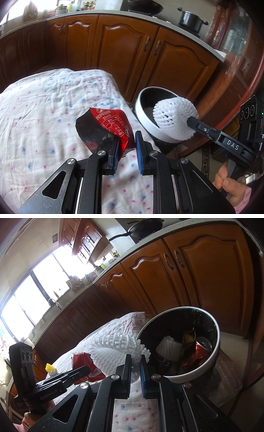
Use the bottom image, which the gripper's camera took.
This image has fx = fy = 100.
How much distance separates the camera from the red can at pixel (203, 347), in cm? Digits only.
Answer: 19
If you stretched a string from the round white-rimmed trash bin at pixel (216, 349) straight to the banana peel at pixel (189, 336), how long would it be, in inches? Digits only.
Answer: 4
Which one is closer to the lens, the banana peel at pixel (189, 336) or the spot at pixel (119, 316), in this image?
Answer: banana peel at pixel (189, 336)
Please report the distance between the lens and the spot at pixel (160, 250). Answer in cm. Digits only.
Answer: 42
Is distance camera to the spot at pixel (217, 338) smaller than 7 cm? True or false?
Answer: False.
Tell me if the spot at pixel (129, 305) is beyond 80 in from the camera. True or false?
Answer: False.
